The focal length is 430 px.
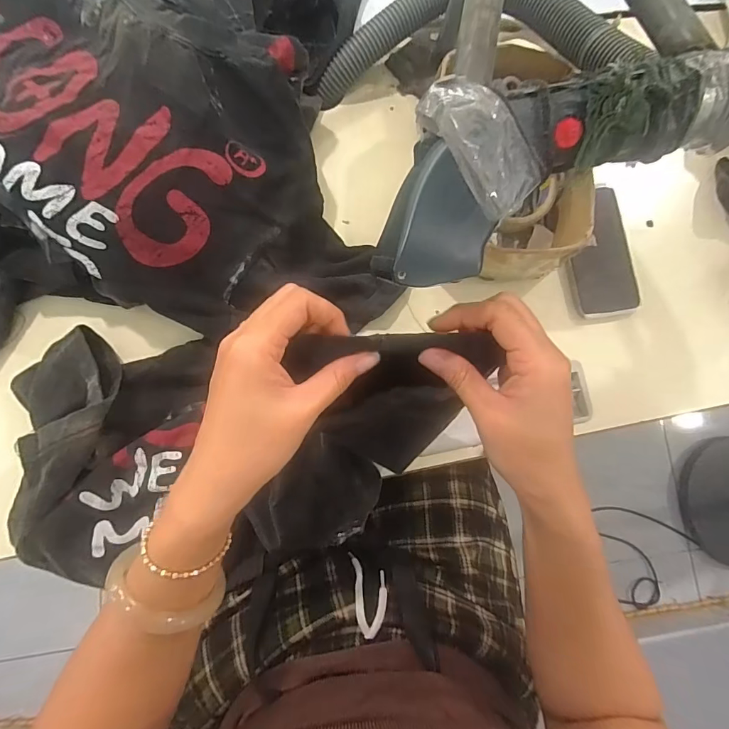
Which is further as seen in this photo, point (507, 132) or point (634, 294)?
point (634, 294)

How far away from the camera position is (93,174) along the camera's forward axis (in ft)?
1.181

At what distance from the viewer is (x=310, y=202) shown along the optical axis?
1.513ft

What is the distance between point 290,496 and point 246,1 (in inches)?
19.30

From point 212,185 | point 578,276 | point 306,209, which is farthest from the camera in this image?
point 578,276

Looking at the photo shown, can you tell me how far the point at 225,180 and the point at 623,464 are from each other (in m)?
1.374

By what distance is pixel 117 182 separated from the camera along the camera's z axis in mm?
361

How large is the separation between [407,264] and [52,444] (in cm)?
35.7

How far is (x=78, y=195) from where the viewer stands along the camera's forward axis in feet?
1.185

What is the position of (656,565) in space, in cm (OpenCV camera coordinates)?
(85.5, 58.8, 126.1)

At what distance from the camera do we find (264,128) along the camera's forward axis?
40.4 cm

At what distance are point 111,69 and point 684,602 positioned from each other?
1621mm

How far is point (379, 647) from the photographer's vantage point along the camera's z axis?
0.360m

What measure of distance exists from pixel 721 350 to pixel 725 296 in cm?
6.6

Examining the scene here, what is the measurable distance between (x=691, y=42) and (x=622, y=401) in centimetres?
34.7

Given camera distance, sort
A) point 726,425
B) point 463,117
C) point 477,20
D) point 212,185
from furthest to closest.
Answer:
1. point 726,425
2. point 212,185
3. point 477,20
4. point 463,117

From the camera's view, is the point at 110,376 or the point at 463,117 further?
the point at 110,376

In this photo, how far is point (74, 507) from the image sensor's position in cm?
39.7

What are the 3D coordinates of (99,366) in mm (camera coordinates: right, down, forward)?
(-254, 2, 413)

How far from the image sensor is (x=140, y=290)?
418 mm

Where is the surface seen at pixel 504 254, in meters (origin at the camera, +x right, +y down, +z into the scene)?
(0.138, -0.109, 0.424)

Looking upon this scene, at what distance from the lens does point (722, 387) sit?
1.665 ft

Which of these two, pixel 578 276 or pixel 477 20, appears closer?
pixel 477 20
